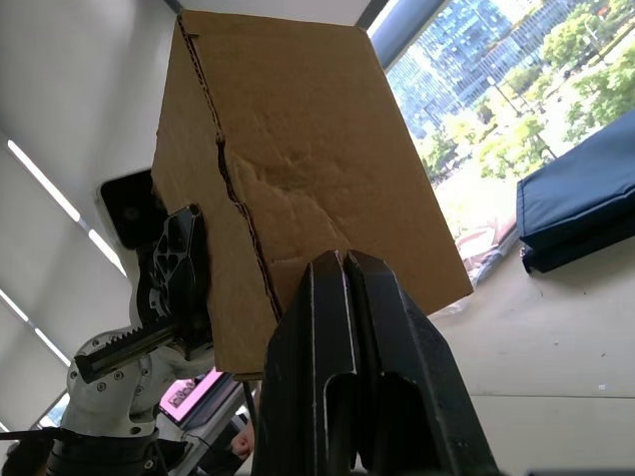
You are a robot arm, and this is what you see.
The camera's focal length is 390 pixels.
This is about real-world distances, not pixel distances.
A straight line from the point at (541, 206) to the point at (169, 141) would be 468mm long.
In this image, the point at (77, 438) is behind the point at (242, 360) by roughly 129mm.
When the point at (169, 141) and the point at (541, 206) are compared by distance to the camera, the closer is the point at (169, 141).
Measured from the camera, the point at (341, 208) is 116mm away.
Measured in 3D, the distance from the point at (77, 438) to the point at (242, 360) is 207mm.
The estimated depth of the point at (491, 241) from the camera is 588mm.
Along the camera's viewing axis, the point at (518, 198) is 544mm out.
